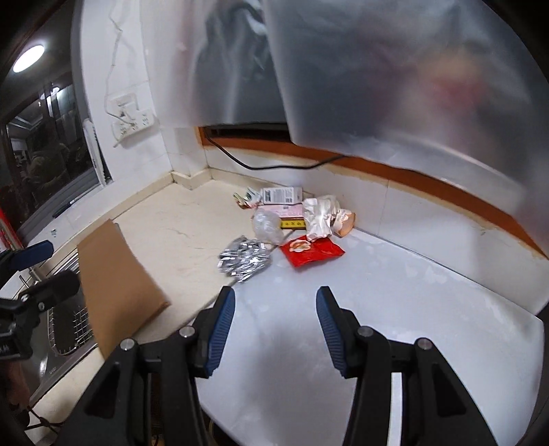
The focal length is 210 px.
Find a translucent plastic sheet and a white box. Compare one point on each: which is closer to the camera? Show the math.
Translucent plastic sheet: pixel (395, 85), depth ~ 15.6 cm
White box: pixel (281, 195), depth ~ 43.2 cm
Depths: 15.6 < 43.2
Answer: translucent plastic sheet
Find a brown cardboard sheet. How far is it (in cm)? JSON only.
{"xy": [119, 284], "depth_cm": 32.7}
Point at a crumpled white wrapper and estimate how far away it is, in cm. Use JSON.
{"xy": [322, 215], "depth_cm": 35.3}
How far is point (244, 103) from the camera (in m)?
0.323
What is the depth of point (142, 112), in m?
0.487
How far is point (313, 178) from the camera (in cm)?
40.1
